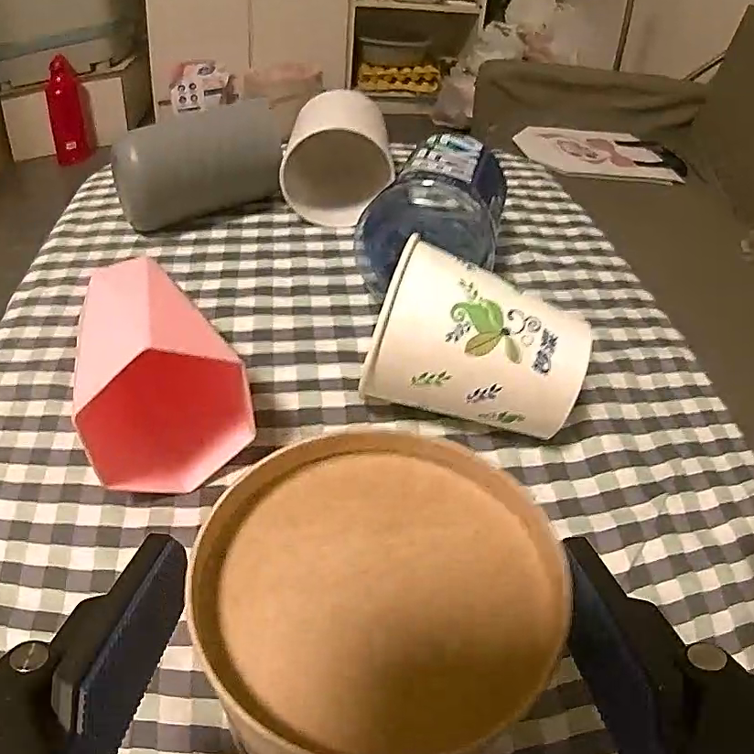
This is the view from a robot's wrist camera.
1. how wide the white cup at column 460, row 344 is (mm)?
Probably around 55 mm.
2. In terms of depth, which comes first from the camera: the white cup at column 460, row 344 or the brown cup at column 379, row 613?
That's the brown cup.
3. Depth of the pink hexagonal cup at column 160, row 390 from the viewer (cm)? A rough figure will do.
It's roughly 18 cm from the lens.
